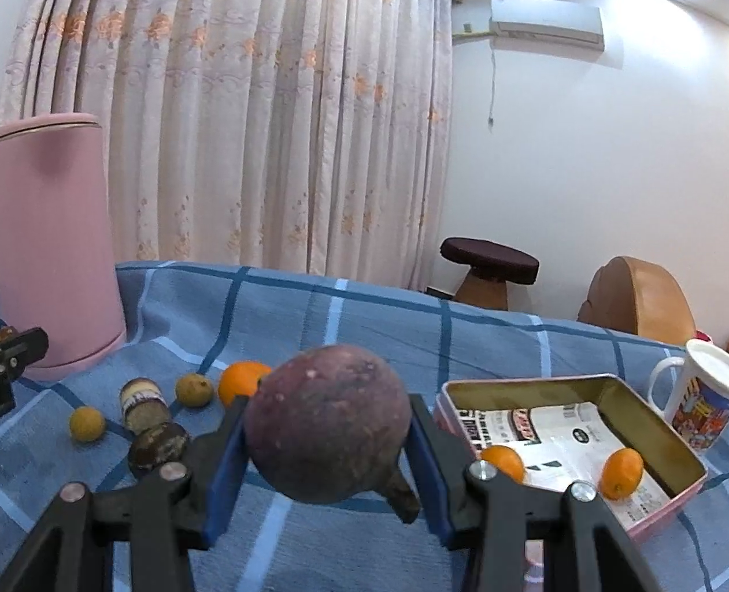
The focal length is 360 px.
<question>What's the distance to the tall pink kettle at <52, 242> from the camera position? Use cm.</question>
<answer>19.7 cm</answer>
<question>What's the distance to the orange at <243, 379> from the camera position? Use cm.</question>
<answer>23.1 cm</answer>
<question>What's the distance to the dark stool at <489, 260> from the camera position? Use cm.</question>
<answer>189.7 cm</answer>
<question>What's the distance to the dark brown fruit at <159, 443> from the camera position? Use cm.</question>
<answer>16.1 cm</answer>
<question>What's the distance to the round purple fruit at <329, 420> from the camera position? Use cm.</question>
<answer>8.2 cm</answer>
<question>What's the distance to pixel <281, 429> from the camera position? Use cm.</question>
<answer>8.3 cm</answer>
